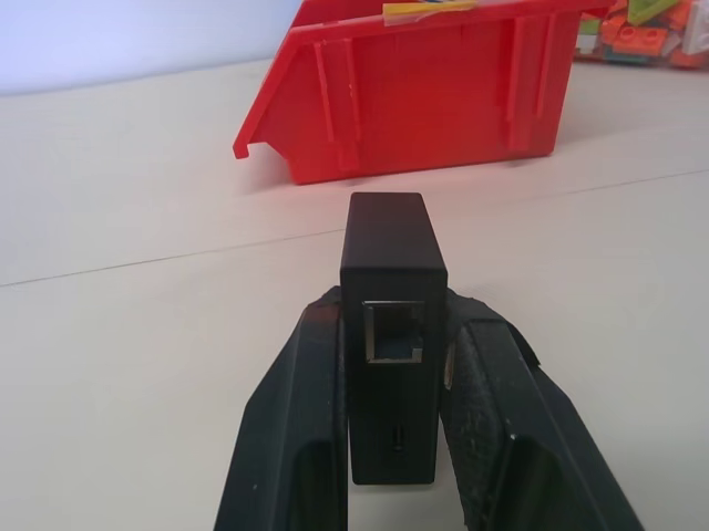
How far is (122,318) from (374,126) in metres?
0.152

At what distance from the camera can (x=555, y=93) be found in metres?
0.225

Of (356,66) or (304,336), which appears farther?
(356,66)

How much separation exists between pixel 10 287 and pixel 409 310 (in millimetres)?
210

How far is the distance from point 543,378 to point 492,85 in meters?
0.192

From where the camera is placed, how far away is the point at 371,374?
8.4 centimetres

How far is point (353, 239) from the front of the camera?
88mm

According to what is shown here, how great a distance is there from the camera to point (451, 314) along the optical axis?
0.081 meters

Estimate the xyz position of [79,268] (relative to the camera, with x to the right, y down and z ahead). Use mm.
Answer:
(-132, 1, 207)

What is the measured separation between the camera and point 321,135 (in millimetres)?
232

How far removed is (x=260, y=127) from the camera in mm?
227

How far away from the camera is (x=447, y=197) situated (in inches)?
8.87

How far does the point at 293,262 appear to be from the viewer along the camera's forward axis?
19.4 cm

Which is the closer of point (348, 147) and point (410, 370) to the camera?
point (410, 370)

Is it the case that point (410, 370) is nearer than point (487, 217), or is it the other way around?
point (410, 370)

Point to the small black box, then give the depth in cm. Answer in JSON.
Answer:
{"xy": [390, 321], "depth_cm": 8.1}

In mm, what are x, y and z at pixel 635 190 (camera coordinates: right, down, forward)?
(137, -37, 210)

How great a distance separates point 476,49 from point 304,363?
19.5 cm
